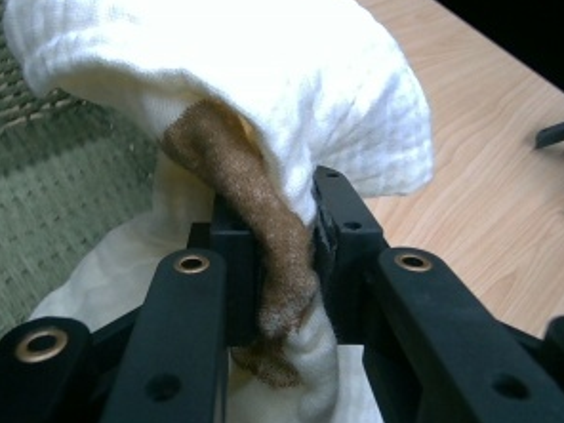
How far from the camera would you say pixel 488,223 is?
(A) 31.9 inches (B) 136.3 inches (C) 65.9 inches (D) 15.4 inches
D
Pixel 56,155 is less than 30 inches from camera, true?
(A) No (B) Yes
B
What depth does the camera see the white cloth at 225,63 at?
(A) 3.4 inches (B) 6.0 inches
A
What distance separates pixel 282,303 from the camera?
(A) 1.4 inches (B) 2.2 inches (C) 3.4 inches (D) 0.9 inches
C
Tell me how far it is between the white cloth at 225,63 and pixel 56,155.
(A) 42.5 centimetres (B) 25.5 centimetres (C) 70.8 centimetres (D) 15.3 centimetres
B
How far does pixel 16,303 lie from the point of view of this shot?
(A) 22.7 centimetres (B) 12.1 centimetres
A
